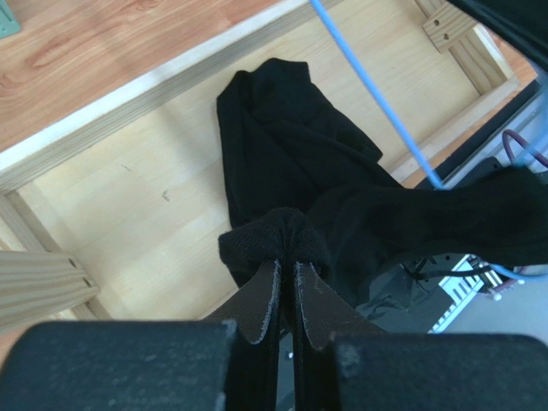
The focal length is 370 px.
> What is the range offset of point column 32, row 169 behind point column 0, row 305?
15.6 cm
> Tell me which of the wooden tray at column 133, row 89 and point column 467, row 105 is more distant from the lens.
Point column 467, row 105
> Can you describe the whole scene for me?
A dark gripper reaches in from the bottom of the view and pinches a black cloth that lies partly in a pale wooden tray. The tray sits on a wood-grain surface, and a blue cord crosses the upper right. More cables and some metallic-looking equipment are visible on the right.
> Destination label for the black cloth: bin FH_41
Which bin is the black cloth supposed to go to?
The black cloth should go to bin FH_41.
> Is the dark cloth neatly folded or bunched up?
Bunched up
> Given 24 cm, is point column 51, row 24 nearer the camera than that?
Nope
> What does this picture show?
A gripper holds part of a black cloth over a shallow, pale wooden tray on a wood-grain surface.
> Is point column 146, row 275 nearer to the camera than point column 309, row 307, or the other way round?
Point column 309, row 307
